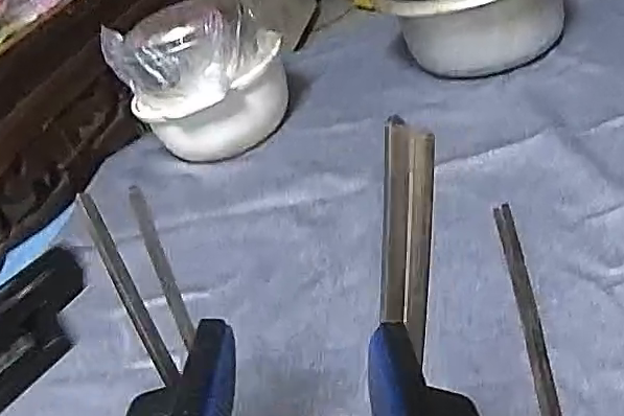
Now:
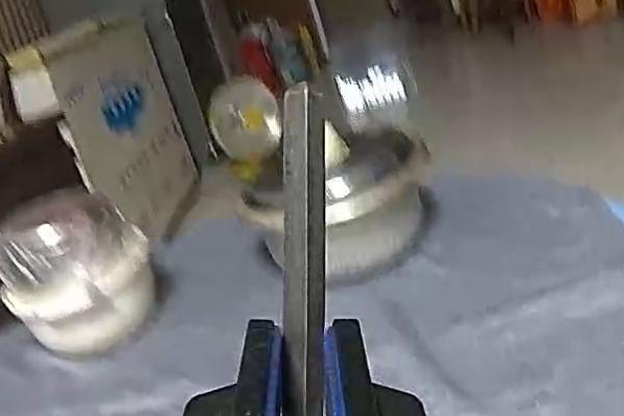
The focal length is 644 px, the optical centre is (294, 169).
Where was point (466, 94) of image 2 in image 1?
out of view
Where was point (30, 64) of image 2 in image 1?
out of view
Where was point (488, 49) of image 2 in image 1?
out of view
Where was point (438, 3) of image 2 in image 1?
out of view
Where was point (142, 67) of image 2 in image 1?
out of view
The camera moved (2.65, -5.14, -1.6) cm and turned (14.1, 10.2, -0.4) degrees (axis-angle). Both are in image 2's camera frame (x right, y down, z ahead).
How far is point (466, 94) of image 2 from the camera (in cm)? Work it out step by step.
In image 1: out of view, so can't triangulate
Depth by eye ≈ 310.7 cm
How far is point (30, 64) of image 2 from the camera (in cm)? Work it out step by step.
In image 1: out of view, so can't triangulate
Depth by eye ≈ 176.8 cm
